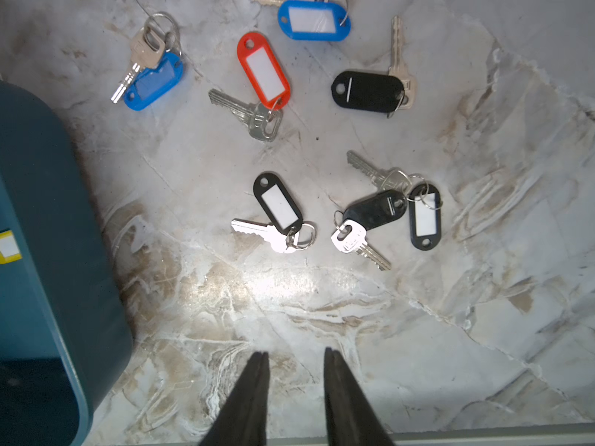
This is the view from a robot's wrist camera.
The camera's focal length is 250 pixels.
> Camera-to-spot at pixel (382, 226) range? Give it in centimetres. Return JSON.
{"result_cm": 19.3}
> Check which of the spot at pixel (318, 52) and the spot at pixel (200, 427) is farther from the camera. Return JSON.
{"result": "spot at pixel (200, 427)"}
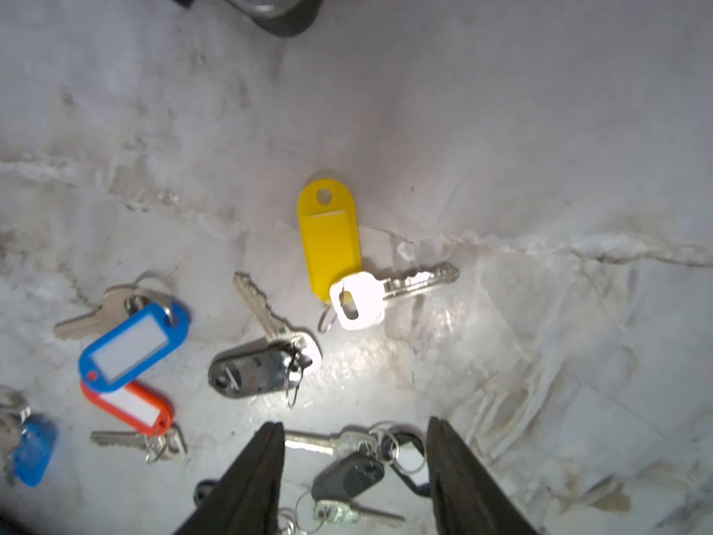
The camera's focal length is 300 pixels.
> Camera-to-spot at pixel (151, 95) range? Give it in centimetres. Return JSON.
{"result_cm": 10.7}
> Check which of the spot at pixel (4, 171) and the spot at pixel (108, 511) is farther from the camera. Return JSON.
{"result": "spot at pixel (108, 511)"}
